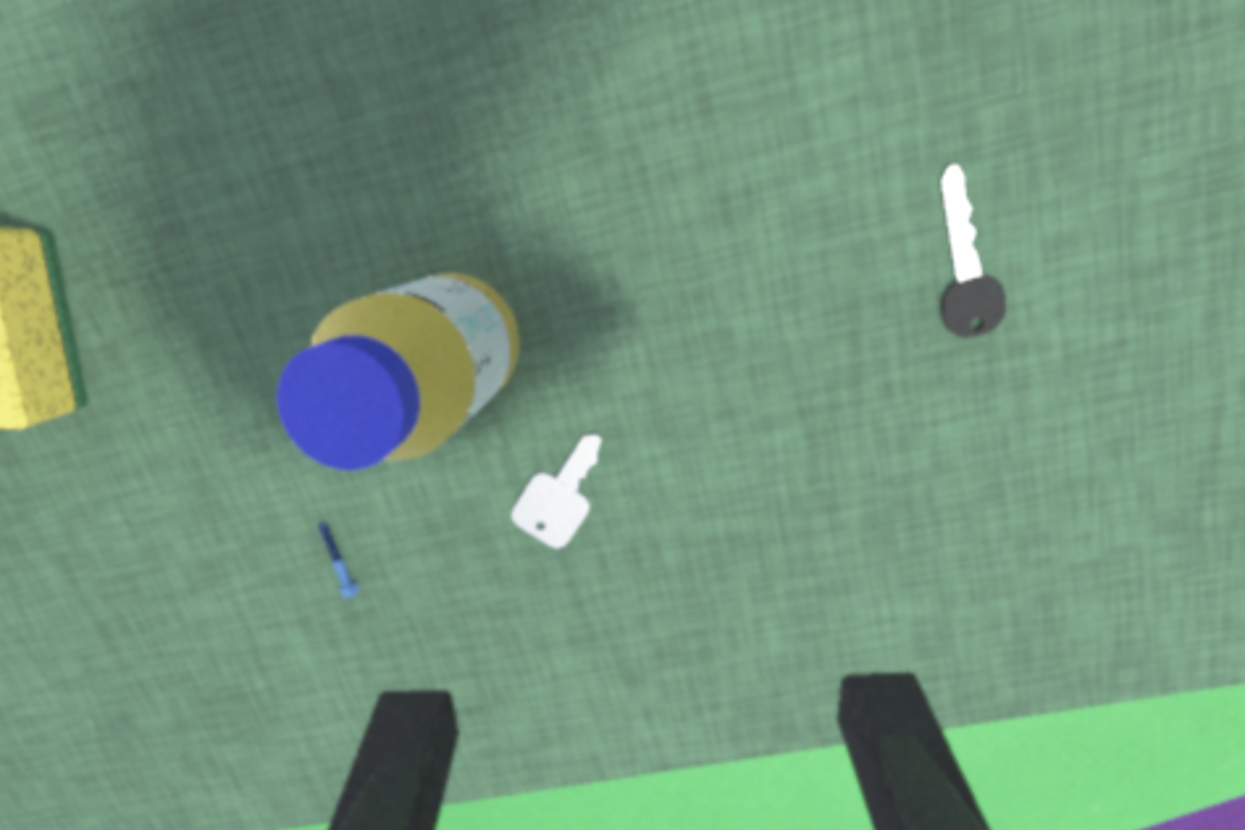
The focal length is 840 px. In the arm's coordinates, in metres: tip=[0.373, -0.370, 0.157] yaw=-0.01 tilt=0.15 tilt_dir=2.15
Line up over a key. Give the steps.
Key: at (558, 497)
Going straight down, the gripper lands at: (680, 391)
Error right in the picture ≈ -0.045 m
Error up in the picture ≈ -0.036 m
Picture right, in the arm's axes = (cos(yaw), sin(yaw)) = (cos(-0.01), sin(-0.01)) = (1.000, -0.010)
Picture up, in the arm's axes = (-sin(yaw), cos(yaw)) = (0.010, 1.000)
Move = error right × picture right + error up × picture up = -0.045 × (1.000, -0.010) + (-0.036) × (0.010, 1.000) = (-0.045, -0.036) m
New position = tip + move = (0.373, -0.370) + (-0.045, -0.036) = (0.328, -0.406) m
Distance to move = √((-0.045)² + (-0.036)²) = 0.058 m
Lined up before the move (within 0.02 m)? 0.058 ≥ 0.02, so no
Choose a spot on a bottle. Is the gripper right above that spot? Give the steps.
Bottle: at (397, 371)
Going straight down, the gripper lands at: (680, 391)
Error right in the picture ≈ -0.063 m
Error up in the picture ≈ 0.026 m
Picture right, in the arm's axes = (cos(yaw), sin(yaw)) = (cos(-0.01), sin(-0.01)) = (1.000, -0.010)
Picture up, in the arm's axes = (-sin(yaw), cos(yaw)) = (0.010, 1.000)
Move = error right × picture right + error up × picture up = -0.063 × (1.000, -0.010) + 0.026 × (0.010, 1.000) = (-0.063, 0.027) m
New position = tip + move = (0.373, -0.370) + (-0.063, 0.027) = (0.310, -0.343) m
Distance to move = √((-0.063)² + 0.027²) = 0.069 m
Lined up (within 0.02 m)? 0.069 ≥ 0.02, so no
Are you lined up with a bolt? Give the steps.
Bolt: at (337, 560)
Going straight down, the gripper lands at: (680, 391)
Error right in the picture ≈ -0.131 m
Error up in the picture ≈ -0.060 m
Picture right, in the arm's axes = (cos(yaw), sin(yaw)) = (cos(-0.01), sin(-0.01)) = (1.000, -0.010)
Picture up, in the arm's axes = (-sin(yaw), cos(yaw)) = (0.010, 1.000)
Move = error right × picture right + error up × picture up = -0.131 × (1.000, -0.010) + (-0.060) × (0.010, 1.000) = (-0.132, -0.059) m
New position = tip + move = (0.373, -0.370) + (-0.132, -0.059) = (0.241, -0.429) m
Distance to move = √((-0.132)² + (-0.059)²) = 0.145 m
Lined up (within 0.02 m)? 0.145 ≥ 0.02, so no
